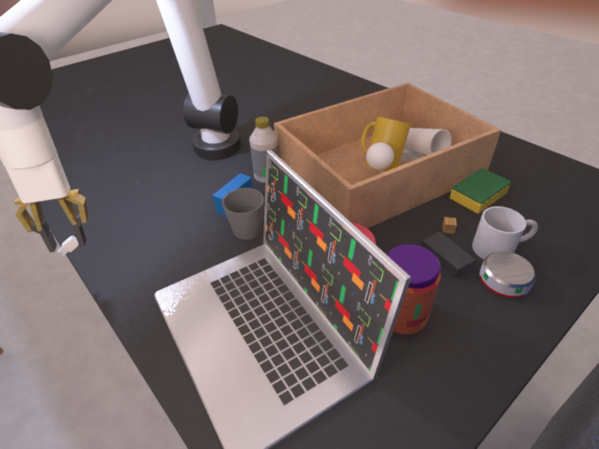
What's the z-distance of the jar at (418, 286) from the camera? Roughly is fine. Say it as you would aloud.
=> Fifty-nine centimetres.
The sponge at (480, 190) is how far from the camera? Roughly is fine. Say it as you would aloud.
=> Eighty-nine centimetres.
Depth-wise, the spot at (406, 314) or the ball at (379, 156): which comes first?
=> The spot at (406, 314).
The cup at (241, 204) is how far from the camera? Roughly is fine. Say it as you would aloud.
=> Eighty-six centimetres.
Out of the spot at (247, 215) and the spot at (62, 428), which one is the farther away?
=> The spot at (62, 428).
